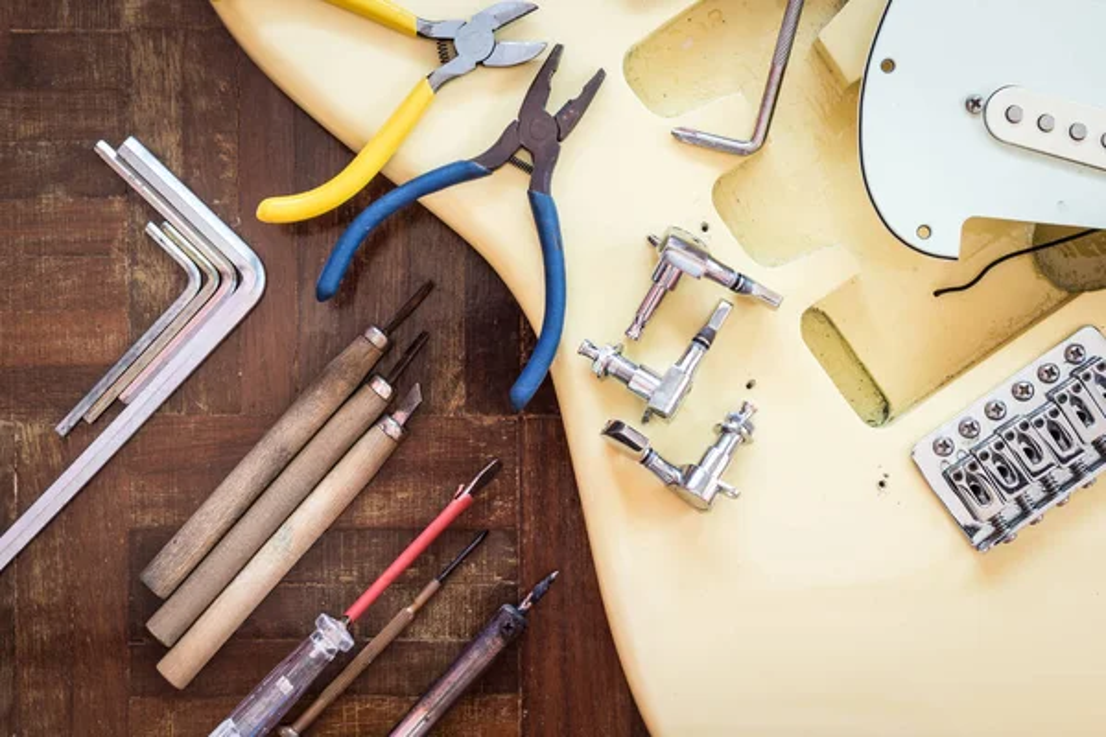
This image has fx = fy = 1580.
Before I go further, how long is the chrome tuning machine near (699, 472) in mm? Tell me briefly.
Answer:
47 mm.
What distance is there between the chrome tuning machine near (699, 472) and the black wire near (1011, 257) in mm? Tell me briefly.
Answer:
Roughly 135 mm.
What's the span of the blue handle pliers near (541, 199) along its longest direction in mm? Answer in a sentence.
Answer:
I make the blue handle pliers near (541, 199) about 117 mm.
